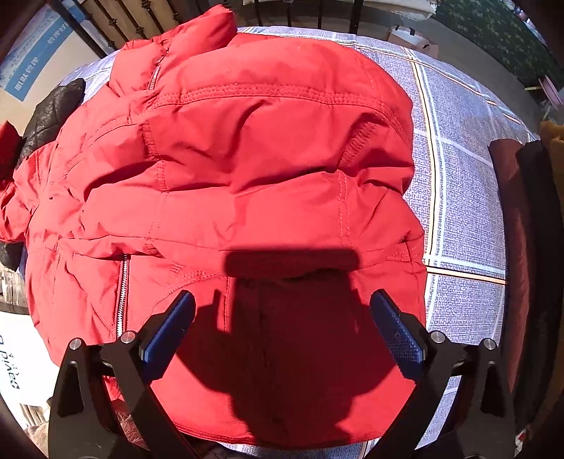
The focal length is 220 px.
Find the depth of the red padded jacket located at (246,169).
About 16.4cm.
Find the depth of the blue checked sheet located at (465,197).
About 18.6cm.
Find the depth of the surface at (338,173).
About 16.4cm.
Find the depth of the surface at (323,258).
About 15.7cm.
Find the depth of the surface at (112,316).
About 17.3cm.
